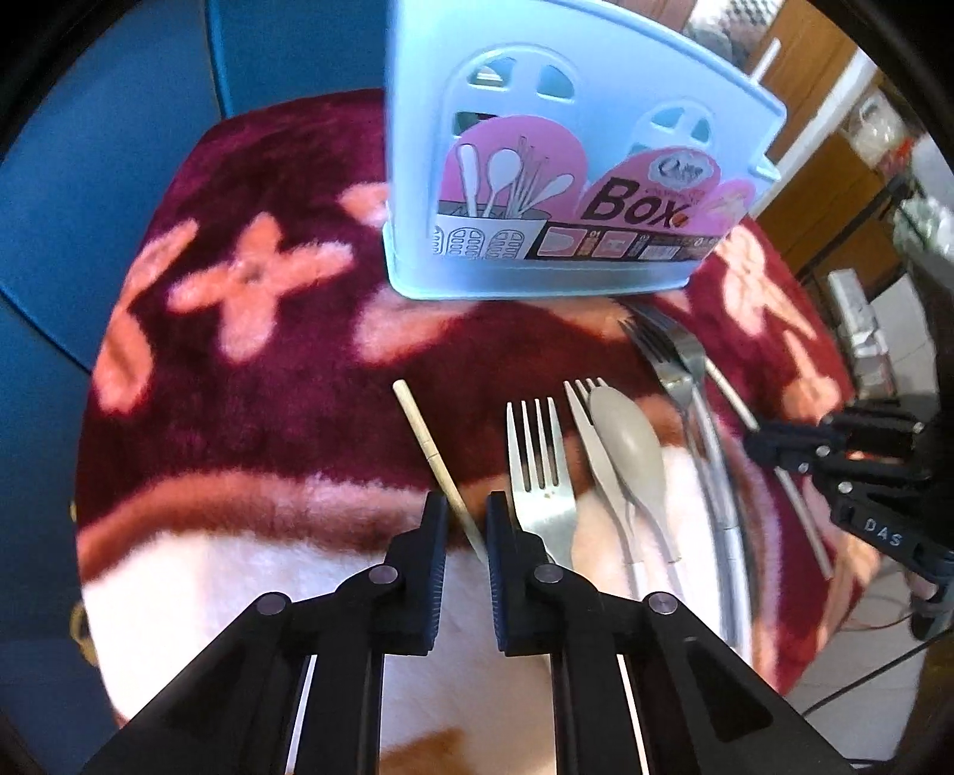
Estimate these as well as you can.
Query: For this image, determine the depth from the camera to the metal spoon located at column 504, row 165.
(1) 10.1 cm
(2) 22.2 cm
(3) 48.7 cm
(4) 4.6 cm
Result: (1) 10.1 cm
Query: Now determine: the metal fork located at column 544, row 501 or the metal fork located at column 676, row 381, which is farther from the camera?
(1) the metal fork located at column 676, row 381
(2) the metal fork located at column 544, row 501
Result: (1) the metal fork located at column 676, row 381
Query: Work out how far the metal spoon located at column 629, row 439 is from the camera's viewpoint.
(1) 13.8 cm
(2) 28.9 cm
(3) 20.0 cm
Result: (1) 13.8 cm
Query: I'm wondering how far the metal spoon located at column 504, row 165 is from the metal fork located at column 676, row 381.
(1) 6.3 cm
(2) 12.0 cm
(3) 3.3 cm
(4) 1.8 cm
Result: (2) 12.0 cm
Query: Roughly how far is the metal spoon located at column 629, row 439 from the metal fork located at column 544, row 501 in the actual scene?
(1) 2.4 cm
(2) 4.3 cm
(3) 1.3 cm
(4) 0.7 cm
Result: (2) 4.3 cm
